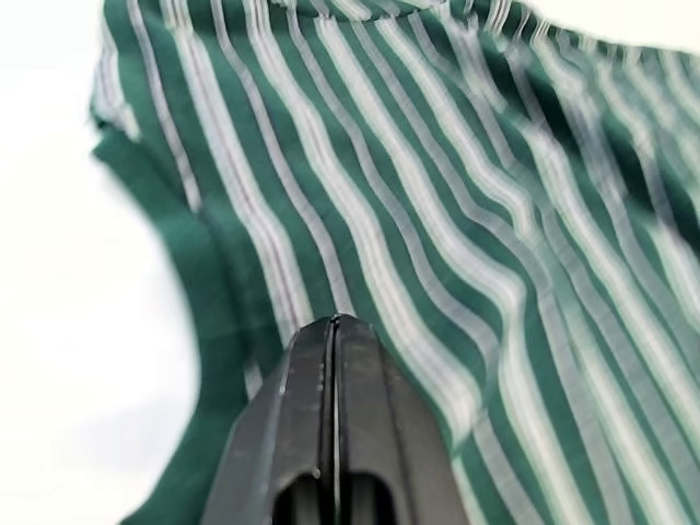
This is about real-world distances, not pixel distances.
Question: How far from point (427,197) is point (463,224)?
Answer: approximately 2 centimeters

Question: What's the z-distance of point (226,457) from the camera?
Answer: approximately 5 centimeters

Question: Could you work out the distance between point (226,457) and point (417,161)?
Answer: approximately 15 centimeters

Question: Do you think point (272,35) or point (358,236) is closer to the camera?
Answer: point (358,236)

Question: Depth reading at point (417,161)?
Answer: approximately 16 centimeters

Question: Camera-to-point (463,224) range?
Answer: approximately 15 centimeters

